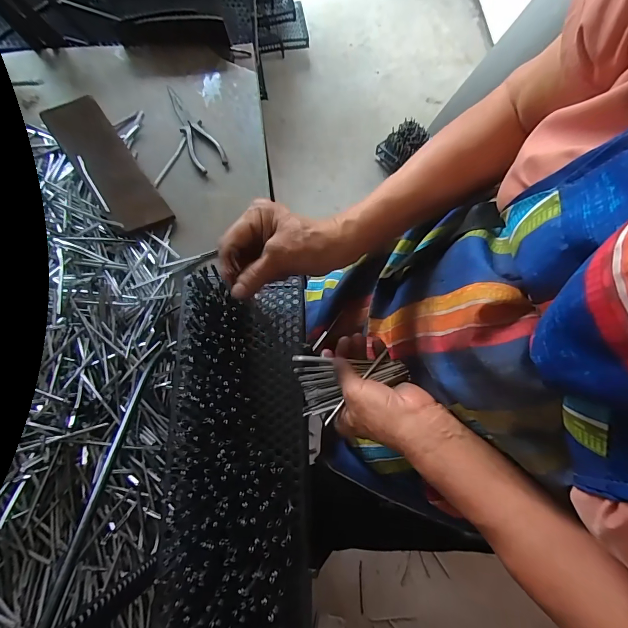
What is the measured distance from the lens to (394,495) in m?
0.416

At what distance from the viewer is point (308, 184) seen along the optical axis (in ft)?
3.742

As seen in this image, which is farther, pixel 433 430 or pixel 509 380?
pixel 433 430

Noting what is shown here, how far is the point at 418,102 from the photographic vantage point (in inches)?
47.76

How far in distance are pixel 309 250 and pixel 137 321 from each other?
0.954 ft

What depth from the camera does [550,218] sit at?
213 millimetres

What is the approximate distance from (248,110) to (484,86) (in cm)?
80.3

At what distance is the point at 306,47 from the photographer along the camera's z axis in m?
1.248

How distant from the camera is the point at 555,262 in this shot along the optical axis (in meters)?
0.207

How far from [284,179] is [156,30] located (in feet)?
1.818

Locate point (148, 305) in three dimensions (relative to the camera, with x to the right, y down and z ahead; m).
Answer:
(-0.222, -0.011, 0.478)

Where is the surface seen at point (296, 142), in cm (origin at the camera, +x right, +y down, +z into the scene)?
(-5.5, -55.2, 114.7)

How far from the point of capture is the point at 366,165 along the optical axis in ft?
3.791

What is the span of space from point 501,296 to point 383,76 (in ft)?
4.297

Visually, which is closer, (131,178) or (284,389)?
(284,389)

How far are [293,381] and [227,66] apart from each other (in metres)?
0.565

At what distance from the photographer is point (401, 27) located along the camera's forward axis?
1334mm

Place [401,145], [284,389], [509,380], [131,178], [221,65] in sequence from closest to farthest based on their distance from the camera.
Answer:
1. [509,380]
2. [284,389]
3. [131,178]
4. [221,65]
5. [401,145]

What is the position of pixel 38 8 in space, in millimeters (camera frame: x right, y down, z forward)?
(-439, -487, 569)

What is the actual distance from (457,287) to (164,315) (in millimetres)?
377

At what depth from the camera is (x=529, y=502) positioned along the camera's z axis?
26.7cm

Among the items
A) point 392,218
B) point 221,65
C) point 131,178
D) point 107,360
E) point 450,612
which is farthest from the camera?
point 450,612
